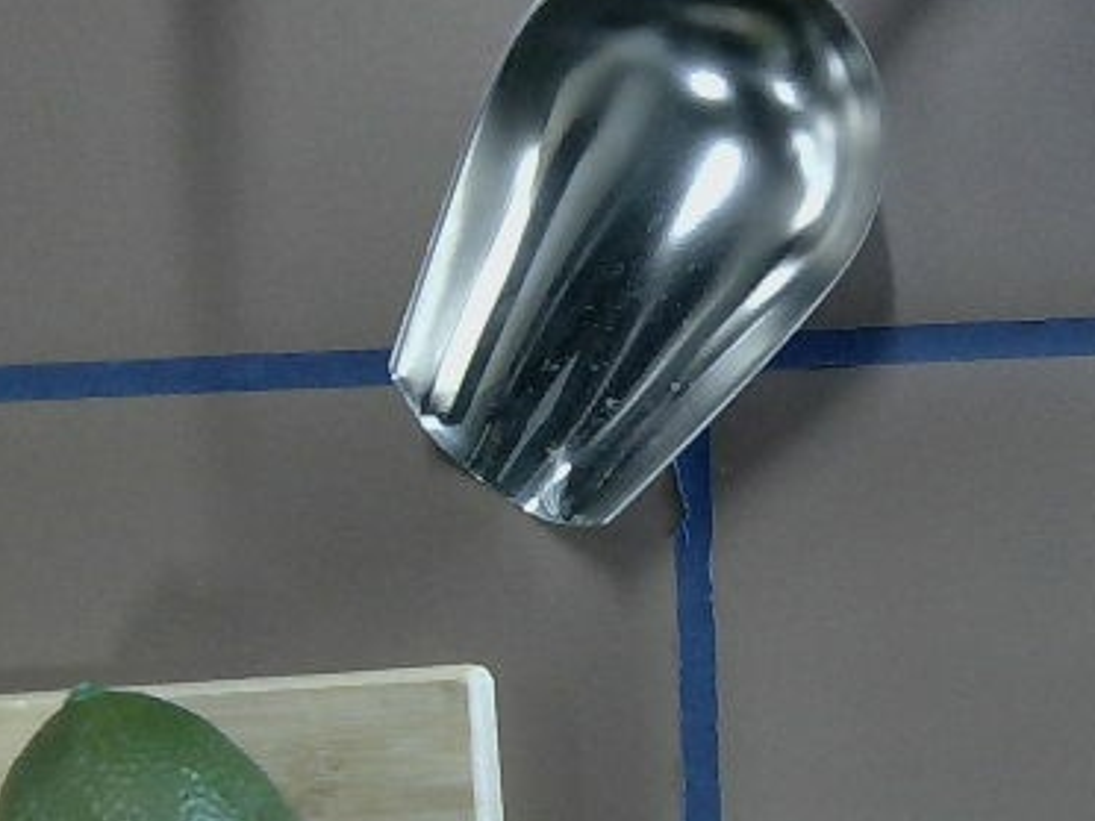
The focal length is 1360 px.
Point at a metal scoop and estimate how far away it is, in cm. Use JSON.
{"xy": [637, 257], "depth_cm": 33.8}
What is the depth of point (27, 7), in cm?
37.7
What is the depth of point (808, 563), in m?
0.356
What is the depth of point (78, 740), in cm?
30.3
